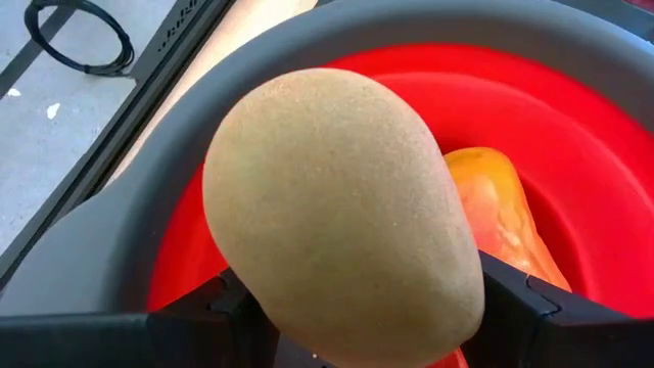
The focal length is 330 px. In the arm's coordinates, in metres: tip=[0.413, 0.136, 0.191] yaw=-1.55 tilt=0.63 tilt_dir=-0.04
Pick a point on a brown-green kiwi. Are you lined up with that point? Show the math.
Brown-green kiwi: pixel (342, 214)
Where the gripper would land if it went straight down: (360, 245)
Error right in the picture ≈ -0.010 m
Error up in the picture ≈ 0.000 m
Picture right, in the arm's axes = (cos(yaw), sin(yaw)) = (cos(-1.55), sin(-1.55)) = (0.021, -1.000)
Picture up, in the arm's axes = (-sin(yaw), cos(yaw)) = (1.000, 0.021)
Move = error right × picture right + error up × picture up = -0.010 × (0.021, -1.000) + 0.000 × (1.000, 0.021) = (0.000, 0.010) m
Goal = tip + move = (0.413, 0.136) + (0.000, 0.010) = (0.413, 0.146) m
Length of the move = √(0.000² + 0.010²) = 0.010 m
Lined up (within 0.02 m)? 0.010 < 0.02, so yes
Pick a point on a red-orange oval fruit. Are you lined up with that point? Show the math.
Red-orange oval fruit: pixel (502, 221)
Where the gripper would land if it went straight down: (360, 245)
Error right in the picture ≈ 0.049 m
Error up in the picture ≈ 0.009 m
Picture right, in the arm's axes = (cos(yaw), sin(yaw)) = (cos(-1.55), sin(-1.55)) = (0.021, -1.000)
Picture up, in the arm's axes = (-sin(yaw), cos(yaw)) = (1.000, 0.021)
Move = error right × picture right + error up × picture up = 0.049 × (0.021, -1.000) + 0.009 × (1.000, 0.021) = (0.010, -0.049) m
Goal = tip + move = (0.413, 0.136) + (0.010, -0.049) = (0.423, 0.087) m
Length of the move = √(0.010² + (-0.049)²) = 0.050 m
Lined up (within 0.02 m)? 0.050 ≥ 0.02, so no
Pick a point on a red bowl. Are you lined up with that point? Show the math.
Red bowl: pixel (603, 175)
Where the gripper would land if it went straight down: (360, 245)
Error right in the picture ≈ 0.094 m
Error up in the picture ≈ 0.027 m
Picture right, in the arm's axes = (cos(yaw), sin(yaw)) = (cos(-1.55), sin(-1.55)) = (0.021, -1.000)
Picture up, in the arm's axes = (-sin(yaw), cos(yaw)) = (1.000, 0.021)
Move = error right × picture right + error up × picture up = 0.094 × (0.021, -1.000) + 0.027 × (1.000, 0.021) = (0.029, -0.093) m
Goal = tip + move = (0.413, 0.136) + (0.029, -0.093) = (0.442, 0.043) m
Length of the move = √(0.029² + (-0.093)²) = 0.097 m
Lined up (within 0.02 m)? 0.097 ≥ 0.02, so no
